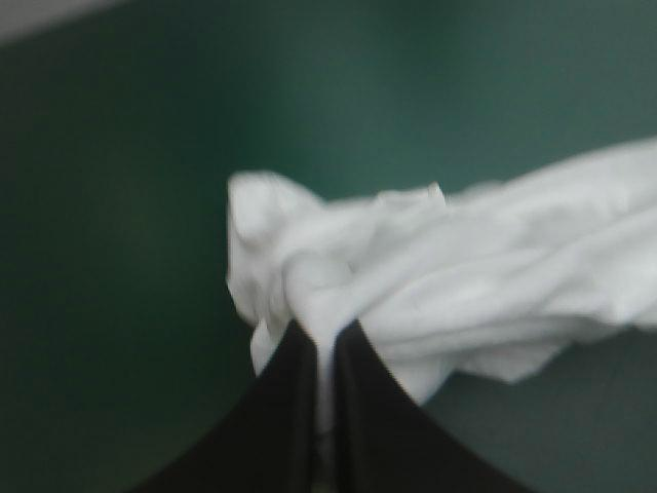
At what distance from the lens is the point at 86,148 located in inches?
20.38

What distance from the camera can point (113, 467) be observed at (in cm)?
40.1

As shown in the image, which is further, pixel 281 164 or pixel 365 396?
pixel 281 164

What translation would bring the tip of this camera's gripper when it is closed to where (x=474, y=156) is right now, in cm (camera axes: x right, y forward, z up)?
(13.2, 33.2, 8.9)

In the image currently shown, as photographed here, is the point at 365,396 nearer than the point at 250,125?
Yes

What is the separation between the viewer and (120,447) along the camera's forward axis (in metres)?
0.41

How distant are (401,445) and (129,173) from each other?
48.3cm

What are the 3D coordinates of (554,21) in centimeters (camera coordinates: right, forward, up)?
(21.4, 47.7, 18.7)

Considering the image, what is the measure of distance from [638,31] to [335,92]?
0.911ft

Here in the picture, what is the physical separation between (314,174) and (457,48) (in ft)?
0.60

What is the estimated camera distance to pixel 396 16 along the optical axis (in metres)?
0.51

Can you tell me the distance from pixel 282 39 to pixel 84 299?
1.040 feet

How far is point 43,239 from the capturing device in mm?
491

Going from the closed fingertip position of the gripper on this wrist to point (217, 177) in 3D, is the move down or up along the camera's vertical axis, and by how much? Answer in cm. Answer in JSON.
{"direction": "up", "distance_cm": 7.4}

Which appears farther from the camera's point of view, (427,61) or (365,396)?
(427,61)

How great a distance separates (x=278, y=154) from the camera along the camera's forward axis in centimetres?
48.3

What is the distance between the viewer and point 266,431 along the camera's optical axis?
73mm

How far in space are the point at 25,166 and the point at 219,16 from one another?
25.3 cm

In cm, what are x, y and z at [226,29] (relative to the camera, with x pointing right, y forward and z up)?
(-10.4, 54.0, 20.3)

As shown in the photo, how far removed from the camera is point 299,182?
0.47m

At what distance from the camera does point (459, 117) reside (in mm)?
466

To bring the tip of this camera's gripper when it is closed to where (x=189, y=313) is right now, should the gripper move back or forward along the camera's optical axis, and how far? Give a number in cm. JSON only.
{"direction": "forward", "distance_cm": 32.8}

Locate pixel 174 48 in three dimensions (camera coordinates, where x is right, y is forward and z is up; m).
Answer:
(-0.161, 0.546, 0.184)

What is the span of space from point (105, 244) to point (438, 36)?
0.38m

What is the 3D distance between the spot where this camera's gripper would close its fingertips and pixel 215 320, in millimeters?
341
